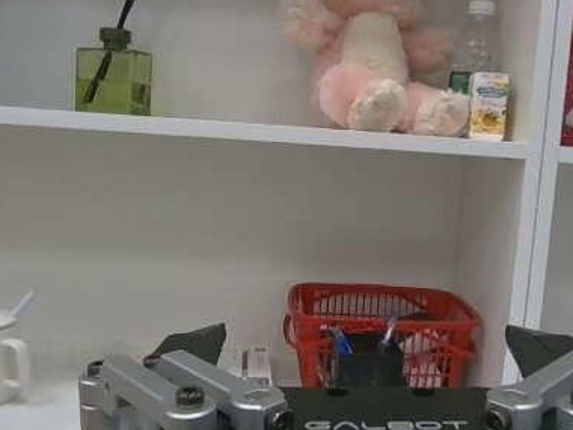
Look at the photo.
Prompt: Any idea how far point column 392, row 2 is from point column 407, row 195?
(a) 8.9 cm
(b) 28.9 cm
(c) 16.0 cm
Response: b

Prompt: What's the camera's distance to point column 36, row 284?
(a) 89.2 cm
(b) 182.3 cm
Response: a

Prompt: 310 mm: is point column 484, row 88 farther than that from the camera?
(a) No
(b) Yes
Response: b

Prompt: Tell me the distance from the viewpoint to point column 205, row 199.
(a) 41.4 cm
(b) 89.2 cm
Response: b

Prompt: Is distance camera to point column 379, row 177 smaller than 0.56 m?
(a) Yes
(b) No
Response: b

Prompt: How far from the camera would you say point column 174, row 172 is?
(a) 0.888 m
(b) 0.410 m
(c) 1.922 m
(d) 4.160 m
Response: a

